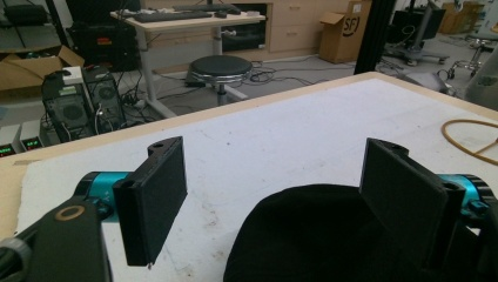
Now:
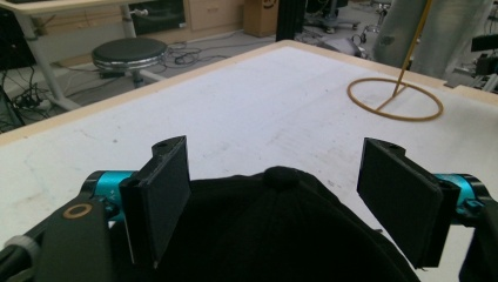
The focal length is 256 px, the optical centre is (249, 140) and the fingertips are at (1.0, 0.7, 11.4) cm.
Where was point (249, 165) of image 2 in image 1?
[344, 183]
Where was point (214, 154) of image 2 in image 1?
[312, 168]
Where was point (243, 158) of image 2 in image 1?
[339, 176]
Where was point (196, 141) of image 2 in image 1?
[296, 154]
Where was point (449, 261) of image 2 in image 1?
out of view
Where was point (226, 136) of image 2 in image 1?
[321, 155]
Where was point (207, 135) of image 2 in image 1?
[305, 151]
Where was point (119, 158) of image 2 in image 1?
[233, 158]
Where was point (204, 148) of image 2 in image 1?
[303, 162]
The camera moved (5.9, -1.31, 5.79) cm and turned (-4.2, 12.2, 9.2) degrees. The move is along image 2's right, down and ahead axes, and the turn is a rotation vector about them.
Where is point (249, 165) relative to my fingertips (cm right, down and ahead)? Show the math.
In image 1: (344, 183)
Lens distortion: small
With the camera's turn undone = (344, 183) rotated by (4.2, -12.2, -9.2) degrees = (289, 152)
Disparity in x = 289 - 249 = 40 px
Pixels from centre = 289 - 249 = 40 px
Depth = (focal length × move right - pixels from centre × move ahead) / disparity = (256 × 5.9 - 40 × 5.79) / 40 = (1510.4 - 231.6) / 40 = 1278.8 / 40 = 32.0 cm
Right of the camera = (x - centre x) × depth / focal length = (249 - 249) × 32.0 / 256 = 0.0 cm
Down from the camera = (y - centre y) × depth / focal length = (165 - 140) × 32.0 / 256 = 3.1 cm
From the fingertips = (right, down, depth) - fingertips = (0.0, 3.1, 32.0) - (1.0, 0.7, 11.4) = (-1.0, 2.4, 20.6) cm
Between the fingers? no
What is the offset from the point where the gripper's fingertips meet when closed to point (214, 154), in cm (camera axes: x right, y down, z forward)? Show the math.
In image 1: (312, 168)
Lens distortion: small
With the camera's turn undone = (312, 168) rotated by (4.2, -12.2, -9.2) degrees = (258, 143)
Disparity in x = 258 - 214 = 44 px
Pixels from centre = 258 - 249 = 9 px
Depth = (focal length × move right - pixels from centre × move ahead) / disparity = (256 × 5.9 - 9 × 5.79) / 44 = (1510.4 - 52.11) / 44 = 1458.29 / 44 = 33.1 cm
Right of the camera = (x - centre x) × depth / focal length = (214 - 249) × 33.1 / 256 = -4.5 cm
Down from the camera = (y - centre y) × depth / focal length = (154 - 140) × 33.1 / 256 = 1.8 cm
From the fingertips = (right, down, depth) - fingertips = (-4.5, 1.8, 33.1) - (1.0, 0.7, 11.4) = (-5.5, 1.1, 21.7) cm
Between the fingers? no
